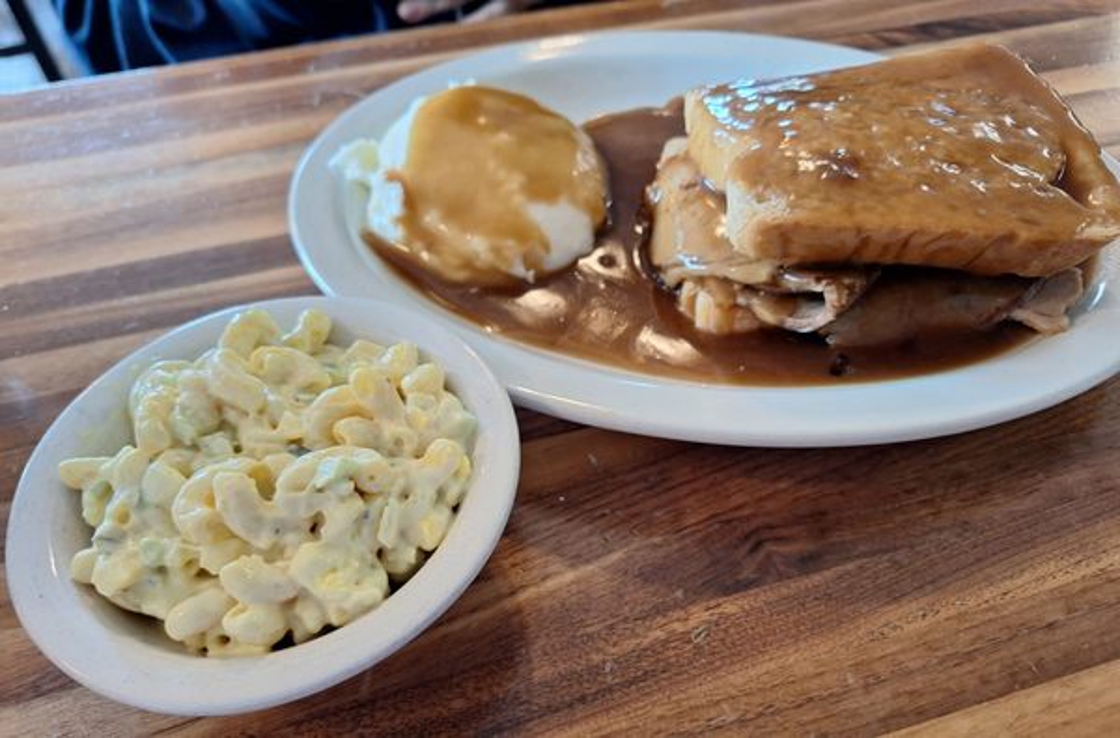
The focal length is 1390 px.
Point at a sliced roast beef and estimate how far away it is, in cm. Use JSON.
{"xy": [952, 305], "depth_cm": 39.2}
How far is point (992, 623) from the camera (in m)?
0.330
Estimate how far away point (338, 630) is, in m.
0.300
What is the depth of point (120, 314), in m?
0.421
